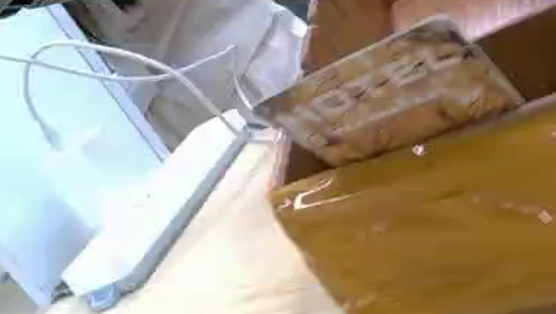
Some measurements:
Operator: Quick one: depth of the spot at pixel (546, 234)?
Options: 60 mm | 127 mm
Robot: 127 mm
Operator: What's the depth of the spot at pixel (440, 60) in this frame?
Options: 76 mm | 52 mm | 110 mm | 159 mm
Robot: 110 mm
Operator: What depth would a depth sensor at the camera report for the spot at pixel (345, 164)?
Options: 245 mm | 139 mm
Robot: 139 mm
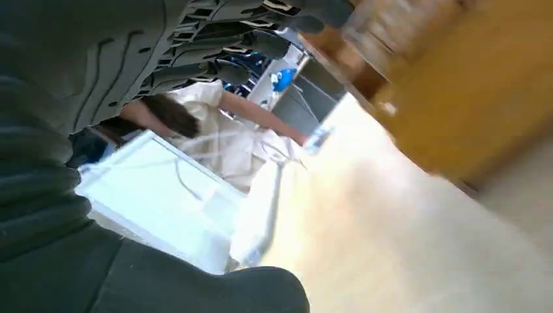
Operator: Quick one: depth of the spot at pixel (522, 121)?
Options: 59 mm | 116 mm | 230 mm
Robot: 116 mm
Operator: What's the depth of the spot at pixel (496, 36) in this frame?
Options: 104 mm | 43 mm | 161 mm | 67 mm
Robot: 104 mm
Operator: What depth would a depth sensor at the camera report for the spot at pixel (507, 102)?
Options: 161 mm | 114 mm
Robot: 114 mm
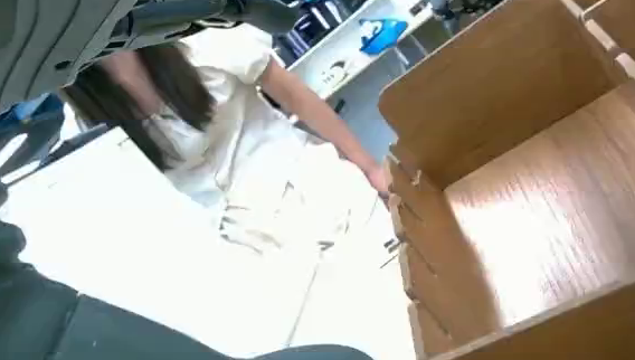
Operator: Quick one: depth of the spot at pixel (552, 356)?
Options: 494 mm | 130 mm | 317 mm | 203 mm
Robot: 130 mm
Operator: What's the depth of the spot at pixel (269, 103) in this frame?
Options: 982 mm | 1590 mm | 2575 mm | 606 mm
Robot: 982 mm
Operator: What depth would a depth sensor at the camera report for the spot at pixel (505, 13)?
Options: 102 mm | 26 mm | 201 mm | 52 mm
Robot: 201 mm
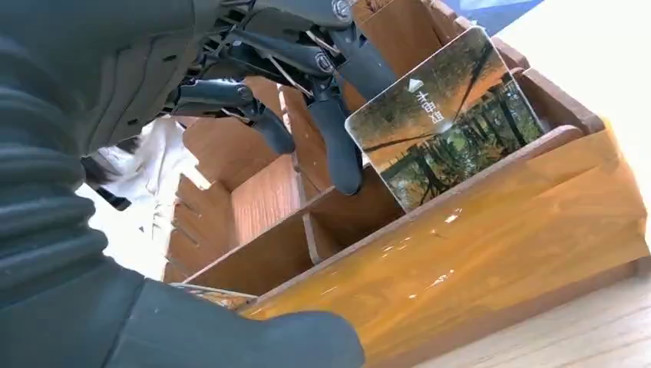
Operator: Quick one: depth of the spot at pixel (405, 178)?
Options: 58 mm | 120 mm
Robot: 120 mm
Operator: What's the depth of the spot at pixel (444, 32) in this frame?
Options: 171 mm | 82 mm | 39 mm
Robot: 171 mm
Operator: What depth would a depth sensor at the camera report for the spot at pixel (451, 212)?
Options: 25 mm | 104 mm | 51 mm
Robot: 104 mm
